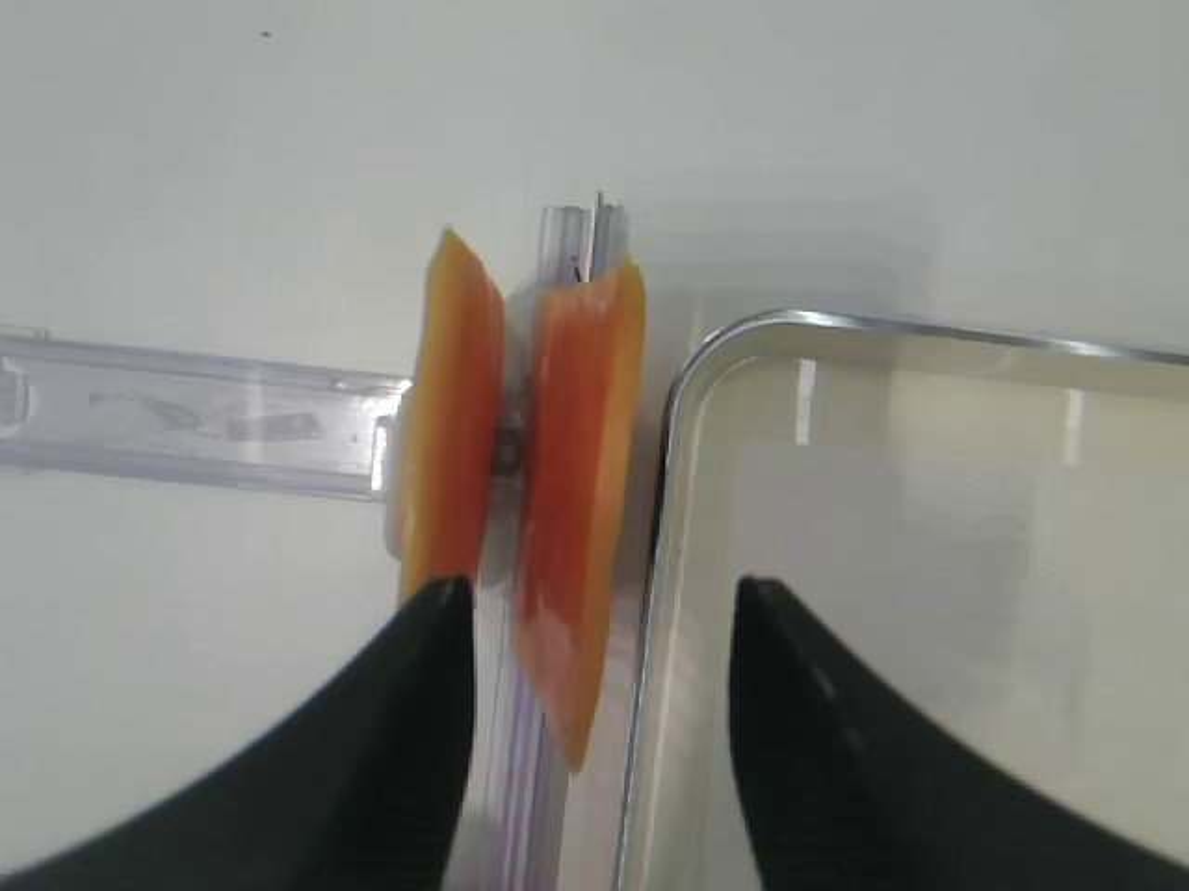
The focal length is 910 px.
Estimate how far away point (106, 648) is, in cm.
24.9
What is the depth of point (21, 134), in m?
0.242
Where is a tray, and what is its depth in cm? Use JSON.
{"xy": [968, 496], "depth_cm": 25.0}
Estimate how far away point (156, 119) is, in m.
0.242
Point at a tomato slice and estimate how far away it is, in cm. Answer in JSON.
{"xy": [587, 344], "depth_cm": 17.6}
